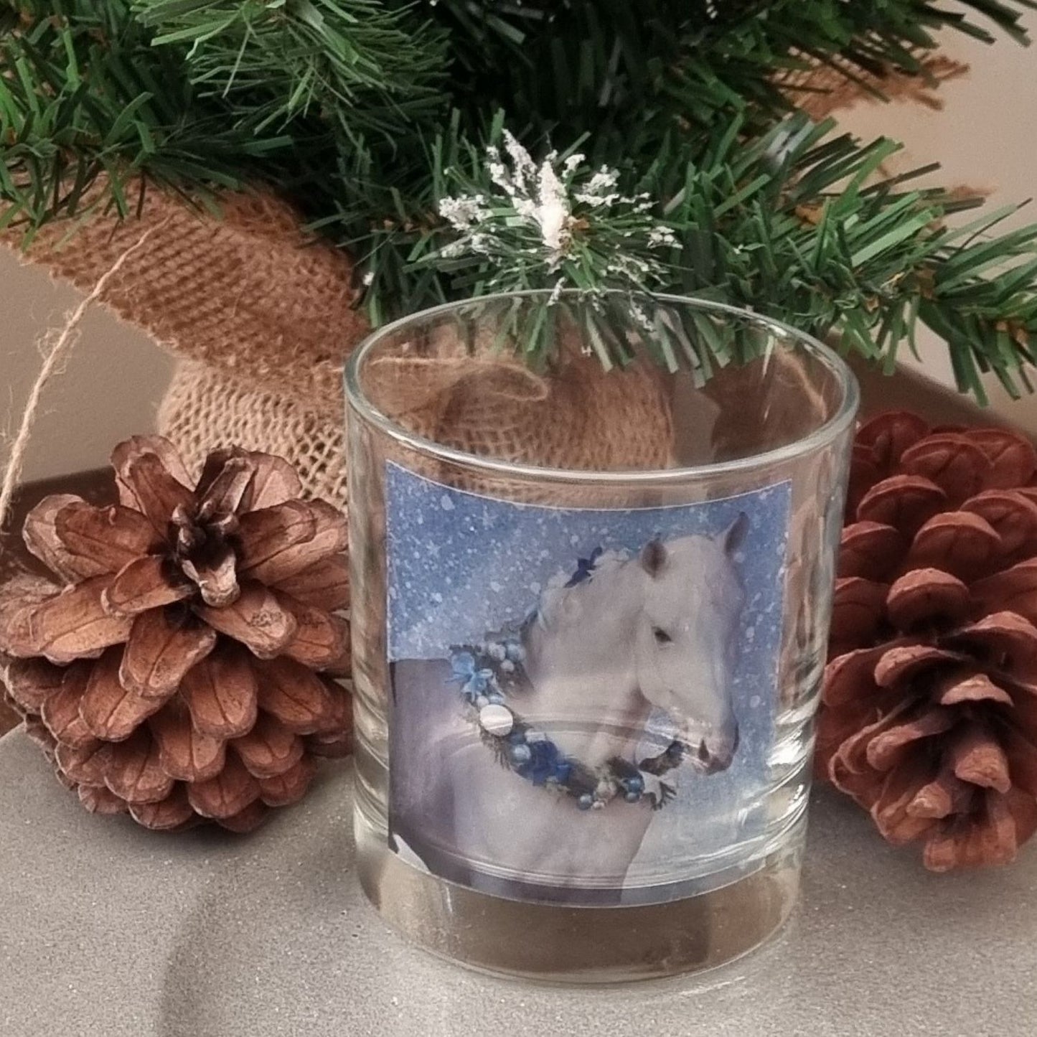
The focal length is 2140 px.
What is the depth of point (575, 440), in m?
0.377
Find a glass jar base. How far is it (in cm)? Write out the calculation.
Location: (582, 929)
Edges: (382, 917), (781, 923)
Size in the image = √((781 - 382)² + (923 - 917)²) = 399 px
Actual size ≈ 6.2 cm
Depth = focal length × actual size / size in the image = 2140 × 6.2 / 399 = 33.3 cm
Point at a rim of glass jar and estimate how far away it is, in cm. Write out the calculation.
Location: (610, 475)
Edges: (349, 396), (855, 409)
Size in the image = √((855 - 349)² + (409 - 396)²) = 506 px
Actual size ≈ 7.5 cm
Depth = focal length × actual size / size in the image = 2140 × 7.5 / 506 = 31.7 cm
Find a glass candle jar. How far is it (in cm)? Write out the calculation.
Location: (590, 624)
Edges: (570, 977), (606, 298)
Size in the image = √((606 - 570)² + (977 - 298)²) = 680 px
Actual size ≈ 10.4 cm
Depth = focal length × actual size / size in the image = 2140 × 10.4 / 680 = 32.7 cm
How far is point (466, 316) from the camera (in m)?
0.352
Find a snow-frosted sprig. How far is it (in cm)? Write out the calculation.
Location: (549, 223)
Edges: (438, 202), (675, 246)
Size in the image = √((675 - 438)² + (246 - 202)²) = 241 px
Actual size ≈ 3.7 cm
Depth = focal length × actual size / size in the image = 2140 × 3.7 / 241 = 32.9 cm
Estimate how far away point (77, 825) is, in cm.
36.1
